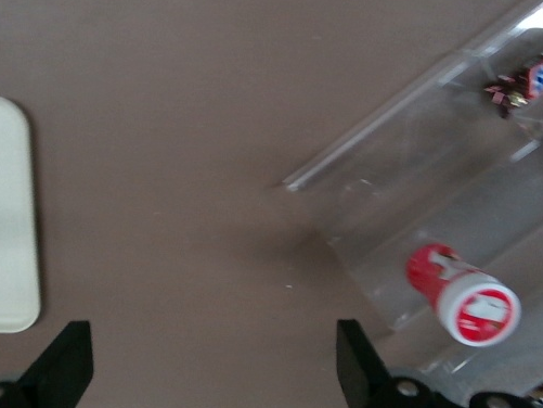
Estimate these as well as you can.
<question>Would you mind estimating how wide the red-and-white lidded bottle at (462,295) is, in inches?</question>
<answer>2.0 in</answer>
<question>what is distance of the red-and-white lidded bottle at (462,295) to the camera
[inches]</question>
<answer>12.1 in</answer>
